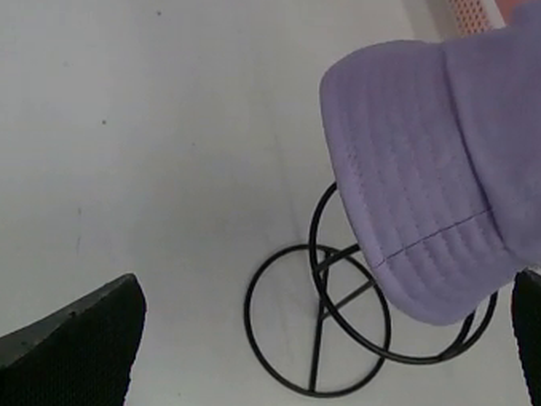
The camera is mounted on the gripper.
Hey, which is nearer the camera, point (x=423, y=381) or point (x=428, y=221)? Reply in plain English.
Of point (x=423, y=381) and point (x=428, y=221), the camera is closer to point (x=428, y=221).

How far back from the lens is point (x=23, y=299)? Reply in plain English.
Relative to the camera, point (x=23, y=299) sits at a depth of 19.6 in.

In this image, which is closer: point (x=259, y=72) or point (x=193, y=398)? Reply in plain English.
Out of point (x=259, y=72) and point (x=193, y=398), closest to the camera is point (x=193, y=398).

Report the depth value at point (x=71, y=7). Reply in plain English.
Point (x=71, y=7) sits 25.0 in from the camera.

